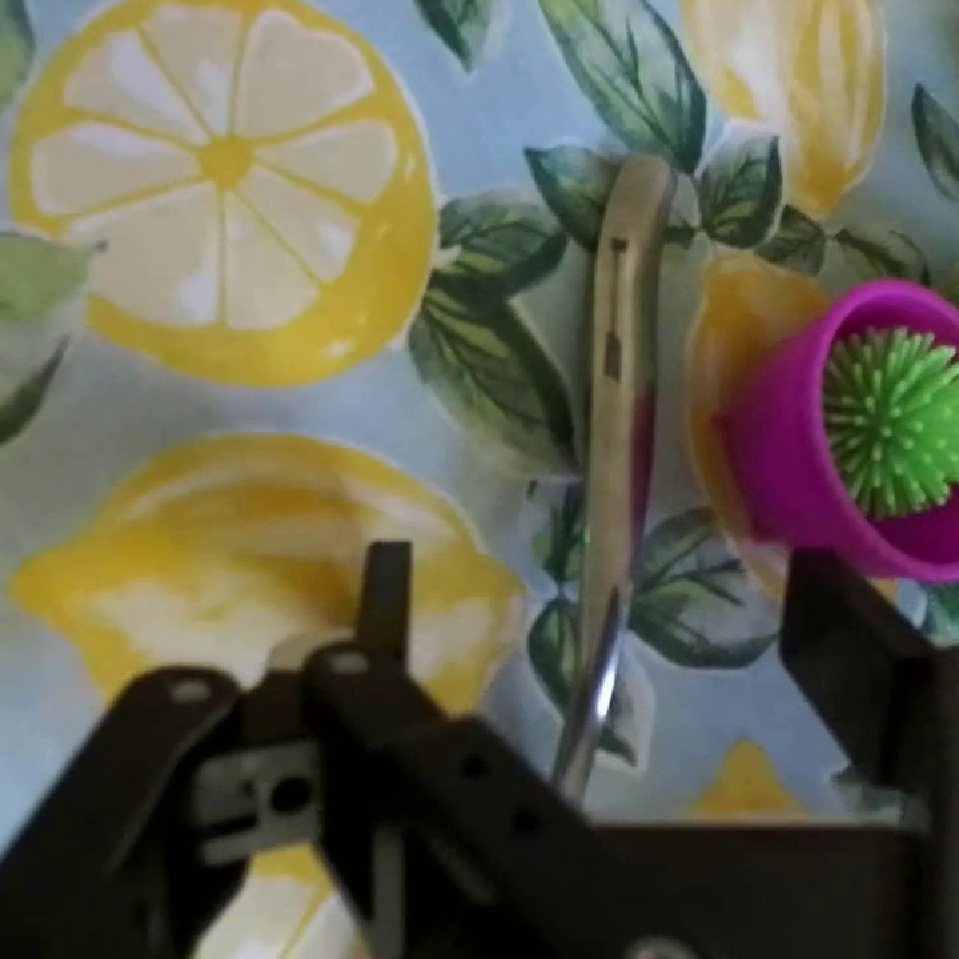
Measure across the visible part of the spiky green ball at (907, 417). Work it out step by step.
True size ≈ 3.7 cm
Opposite edges: (879, 330), (937, 505)
Size in the image = √((937 - 879)² + (505 - 330)²) = 184 px
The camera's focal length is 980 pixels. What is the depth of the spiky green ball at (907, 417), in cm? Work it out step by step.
Distance = focal length · true size / size in the image = 980 · 3.7 / 184 = 19.7 cm
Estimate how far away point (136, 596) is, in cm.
15.4
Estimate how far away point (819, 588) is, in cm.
15.7
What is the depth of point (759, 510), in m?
0.202
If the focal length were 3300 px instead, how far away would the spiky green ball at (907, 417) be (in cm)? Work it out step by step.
Distance = focal length · true size / size in the image = 3300 · 3.7 / 184 = 66.4 cm
